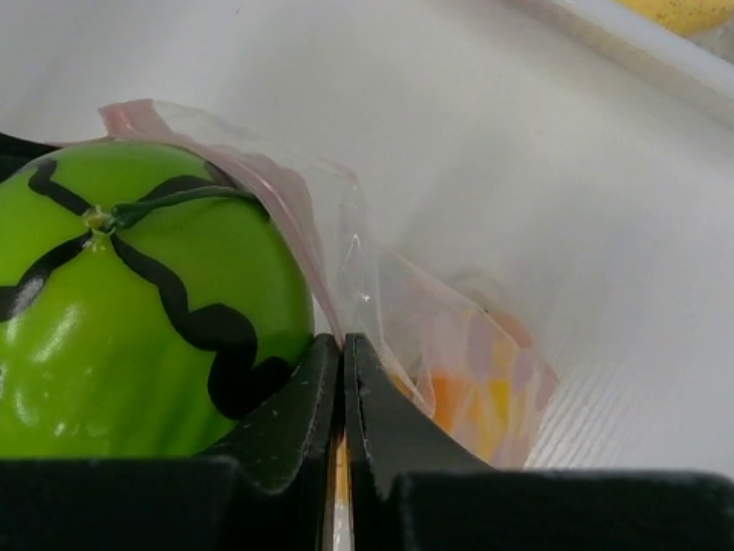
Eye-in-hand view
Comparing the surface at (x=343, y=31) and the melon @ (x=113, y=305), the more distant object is the surface at (x=343, y=31).
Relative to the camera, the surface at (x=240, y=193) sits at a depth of 5 inches.
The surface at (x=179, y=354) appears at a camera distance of 4 inches.
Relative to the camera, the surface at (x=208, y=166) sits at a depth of 5 inches.
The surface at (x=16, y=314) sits 4 inches from the camera.
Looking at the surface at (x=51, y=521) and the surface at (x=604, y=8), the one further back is the surface at (x=604, y=8).
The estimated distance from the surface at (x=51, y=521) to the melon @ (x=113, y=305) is 3 inches.
